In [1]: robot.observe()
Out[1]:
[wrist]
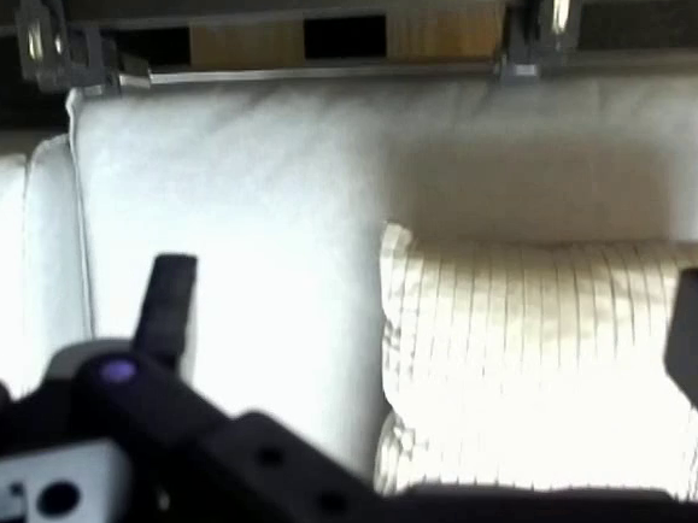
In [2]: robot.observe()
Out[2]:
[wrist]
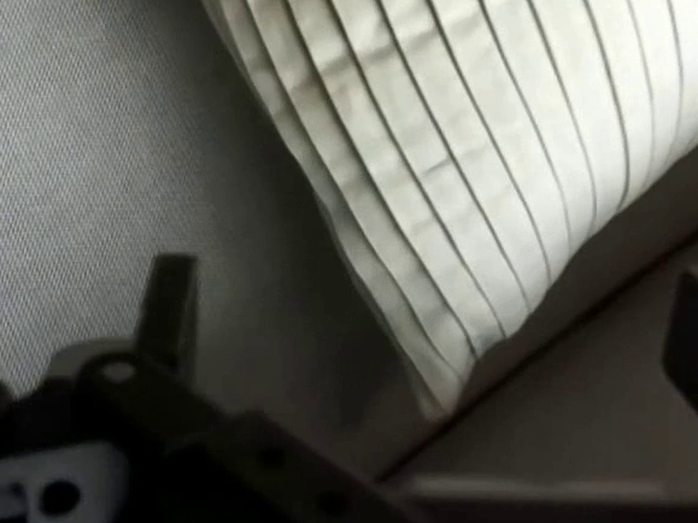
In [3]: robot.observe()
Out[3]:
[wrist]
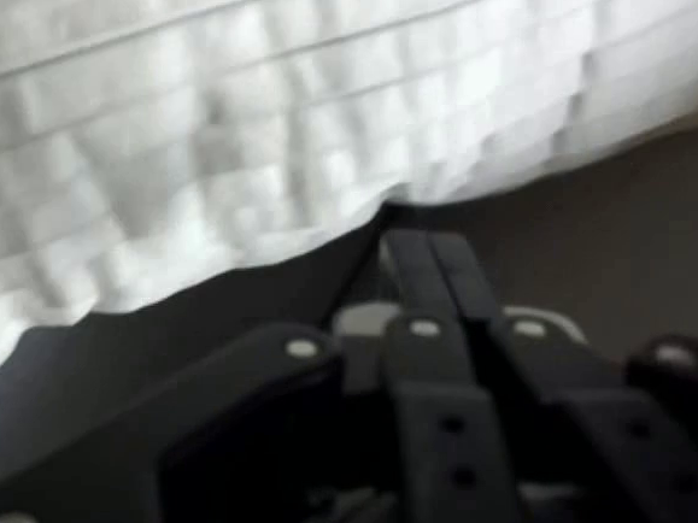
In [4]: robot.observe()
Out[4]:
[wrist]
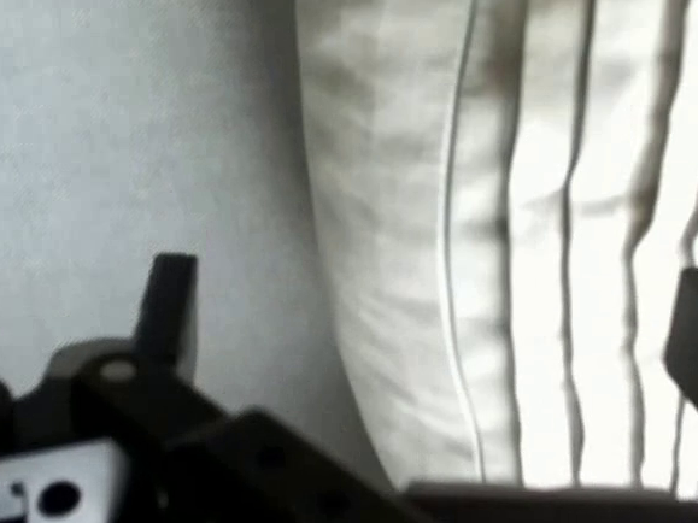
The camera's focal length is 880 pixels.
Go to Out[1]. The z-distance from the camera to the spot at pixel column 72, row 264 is 0.790 meters.
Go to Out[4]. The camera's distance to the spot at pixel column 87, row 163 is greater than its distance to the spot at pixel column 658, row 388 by 0.064 meters.
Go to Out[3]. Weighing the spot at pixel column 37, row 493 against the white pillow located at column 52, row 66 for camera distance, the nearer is the spot at pixel column 37, row 493.
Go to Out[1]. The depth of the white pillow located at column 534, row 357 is 0.667 meters.
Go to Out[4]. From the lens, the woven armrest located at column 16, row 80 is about 0.308 meters away.
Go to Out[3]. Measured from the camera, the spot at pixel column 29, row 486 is 0.091 meters away.
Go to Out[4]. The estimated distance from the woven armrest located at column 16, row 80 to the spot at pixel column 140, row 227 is 0.072 meters.
